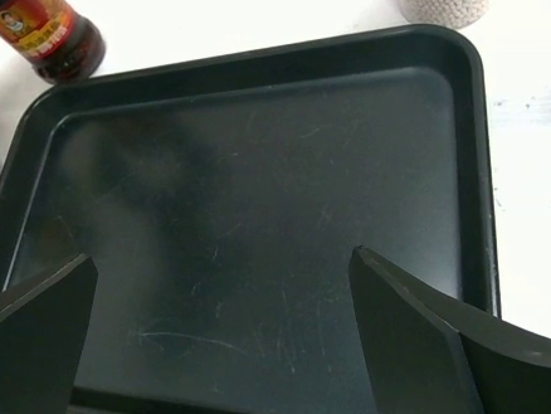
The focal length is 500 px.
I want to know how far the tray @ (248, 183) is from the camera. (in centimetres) 32.1 centimetres
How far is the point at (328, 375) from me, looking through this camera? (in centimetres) 25.8 centimetres
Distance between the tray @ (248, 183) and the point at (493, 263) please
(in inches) 6.0 inches
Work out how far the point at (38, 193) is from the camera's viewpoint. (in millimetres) 381 millimetres
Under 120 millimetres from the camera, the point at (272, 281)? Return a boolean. false
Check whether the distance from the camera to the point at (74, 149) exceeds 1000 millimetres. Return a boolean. false
